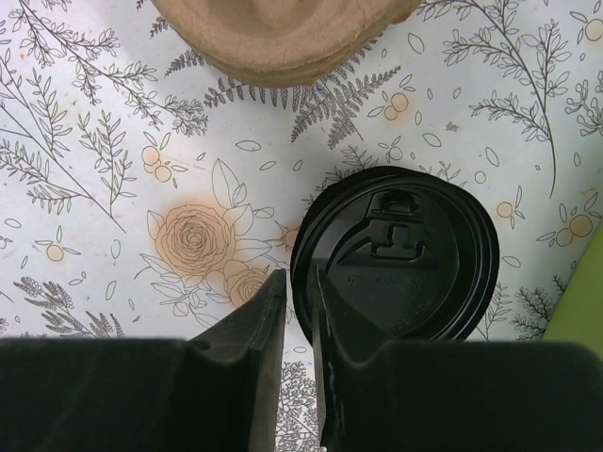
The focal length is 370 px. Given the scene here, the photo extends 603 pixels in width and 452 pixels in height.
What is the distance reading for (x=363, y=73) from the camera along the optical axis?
0.174 m

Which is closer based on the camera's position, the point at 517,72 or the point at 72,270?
the point at 517,72

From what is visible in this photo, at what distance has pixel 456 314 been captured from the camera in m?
0.179

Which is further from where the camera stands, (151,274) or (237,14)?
(151,274)

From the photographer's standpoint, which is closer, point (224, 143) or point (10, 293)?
point (224, 143)

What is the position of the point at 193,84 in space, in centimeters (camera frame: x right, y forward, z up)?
(-5.2, 17.6, 7.0)

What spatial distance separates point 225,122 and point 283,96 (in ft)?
0.101

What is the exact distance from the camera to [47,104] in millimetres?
178

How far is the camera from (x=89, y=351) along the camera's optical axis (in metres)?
0.033

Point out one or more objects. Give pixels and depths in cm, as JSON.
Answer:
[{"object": "black lid", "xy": [396, 255], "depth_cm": 17.2}]

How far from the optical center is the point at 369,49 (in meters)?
0.172

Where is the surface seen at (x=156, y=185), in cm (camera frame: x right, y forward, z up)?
(-7.4, 18.8, 2.3)

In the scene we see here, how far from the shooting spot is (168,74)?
0.573 feet

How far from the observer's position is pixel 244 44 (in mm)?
105

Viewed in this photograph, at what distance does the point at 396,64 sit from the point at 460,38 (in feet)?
0.103

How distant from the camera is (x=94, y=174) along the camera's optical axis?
187 mm

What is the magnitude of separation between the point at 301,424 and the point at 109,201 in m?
0.171
